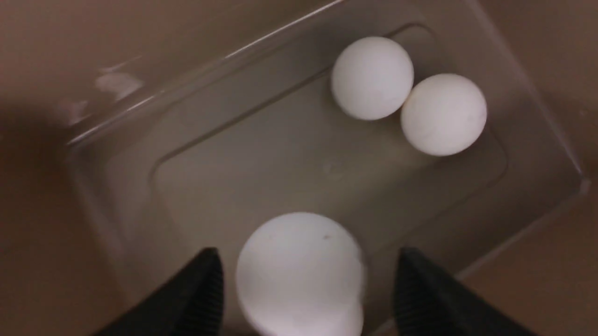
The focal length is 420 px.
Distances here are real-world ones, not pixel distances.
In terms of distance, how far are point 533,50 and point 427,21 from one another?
0.061 m

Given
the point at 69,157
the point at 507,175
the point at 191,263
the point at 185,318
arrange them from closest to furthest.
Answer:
the point at 185,318, the point at 191,263, the point at 69,157, the point at 507,175

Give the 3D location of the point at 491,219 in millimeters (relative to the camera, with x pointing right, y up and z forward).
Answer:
(108, -26, 239)

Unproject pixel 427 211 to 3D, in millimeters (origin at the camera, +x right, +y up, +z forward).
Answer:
(71, -21, 237)

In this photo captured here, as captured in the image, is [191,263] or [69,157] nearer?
[191,263]

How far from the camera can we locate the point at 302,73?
0.786 ft

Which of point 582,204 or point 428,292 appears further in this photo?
point 582,204

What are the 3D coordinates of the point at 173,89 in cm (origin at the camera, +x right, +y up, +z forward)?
(-7.0, 4.6, 23.2)

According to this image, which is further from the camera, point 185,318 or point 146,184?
point 146,184

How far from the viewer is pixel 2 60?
0.164 meters

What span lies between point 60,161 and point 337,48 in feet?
0.527

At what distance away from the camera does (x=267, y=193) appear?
0.228 m

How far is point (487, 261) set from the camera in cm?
23.0

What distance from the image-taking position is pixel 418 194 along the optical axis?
0.238 m

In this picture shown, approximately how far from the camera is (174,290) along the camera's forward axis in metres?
0.091

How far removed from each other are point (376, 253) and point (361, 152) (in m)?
0.056

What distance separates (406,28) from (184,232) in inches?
6.81

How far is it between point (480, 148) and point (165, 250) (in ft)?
0.603

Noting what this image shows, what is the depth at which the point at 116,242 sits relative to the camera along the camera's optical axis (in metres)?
0.216

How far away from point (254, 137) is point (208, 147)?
0.026 metres

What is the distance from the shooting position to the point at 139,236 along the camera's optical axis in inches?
8.60

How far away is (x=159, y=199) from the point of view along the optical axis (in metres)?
0.222

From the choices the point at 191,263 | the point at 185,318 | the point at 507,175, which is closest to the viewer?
the point at 185,318
